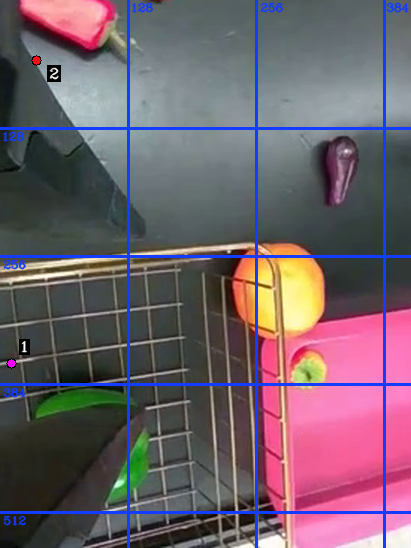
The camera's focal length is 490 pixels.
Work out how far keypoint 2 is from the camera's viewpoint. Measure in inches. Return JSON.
{"estimate_in": 13.6}
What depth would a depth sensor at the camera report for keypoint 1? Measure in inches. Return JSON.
{"estimate_in": 14.3}
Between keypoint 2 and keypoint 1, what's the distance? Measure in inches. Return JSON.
{"estimate_in": 8.7}
